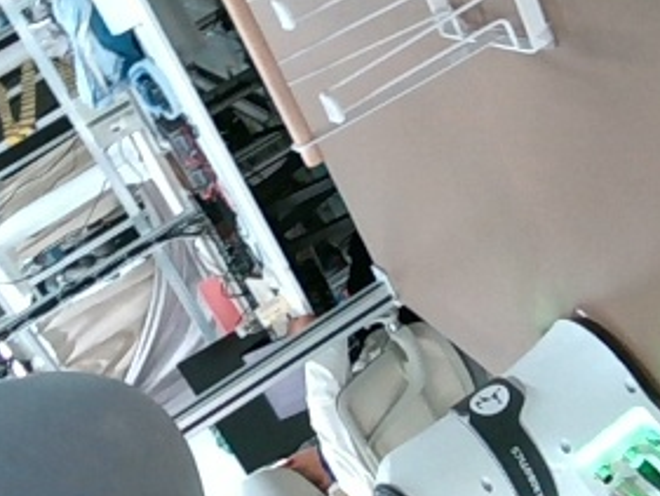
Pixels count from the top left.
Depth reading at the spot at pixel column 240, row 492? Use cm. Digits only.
90.4
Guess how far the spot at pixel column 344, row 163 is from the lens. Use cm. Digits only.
139.0
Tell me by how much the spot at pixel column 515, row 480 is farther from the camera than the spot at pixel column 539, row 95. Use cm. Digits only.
14.3
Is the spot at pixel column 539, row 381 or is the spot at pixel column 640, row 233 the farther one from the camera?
spot at pixel column 539, row 381
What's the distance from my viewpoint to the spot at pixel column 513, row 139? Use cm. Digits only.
81.4
